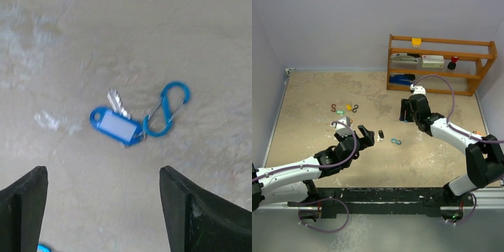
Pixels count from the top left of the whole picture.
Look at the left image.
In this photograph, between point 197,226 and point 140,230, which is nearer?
point 197,226

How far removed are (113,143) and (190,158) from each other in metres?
0.067

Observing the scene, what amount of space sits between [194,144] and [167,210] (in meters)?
0.118

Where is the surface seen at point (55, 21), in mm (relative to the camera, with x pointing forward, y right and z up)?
(252, -65, 95)

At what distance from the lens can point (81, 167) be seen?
9.63 inches

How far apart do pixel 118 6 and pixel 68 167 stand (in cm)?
15.0

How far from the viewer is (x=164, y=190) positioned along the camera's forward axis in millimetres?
142

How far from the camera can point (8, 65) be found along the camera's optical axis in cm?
25.3

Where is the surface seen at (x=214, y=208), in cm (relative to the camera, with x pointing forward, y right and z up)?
(8.9, 2.8, -2.6)

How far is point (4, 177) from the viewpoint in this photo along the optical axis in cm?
24.8

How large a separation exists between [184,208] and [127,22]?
0.191 metres

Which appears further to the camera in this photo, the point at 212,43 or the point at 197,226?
the point at 212,43

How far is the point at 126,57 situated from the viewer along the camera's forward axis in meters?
0.247

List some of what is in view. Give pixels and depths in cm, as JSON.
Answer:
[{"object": "blue tag", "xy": [117, 126], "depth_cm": 24.1}, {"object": "blue clip", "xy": [167, 109], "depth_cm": 23.8}]

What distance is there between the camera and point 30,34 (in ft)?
0.831

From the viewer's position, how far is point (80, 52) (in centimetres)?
25.0

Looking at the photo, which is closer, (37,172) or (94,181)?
(37,172)

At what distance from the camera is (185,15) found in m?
0.246
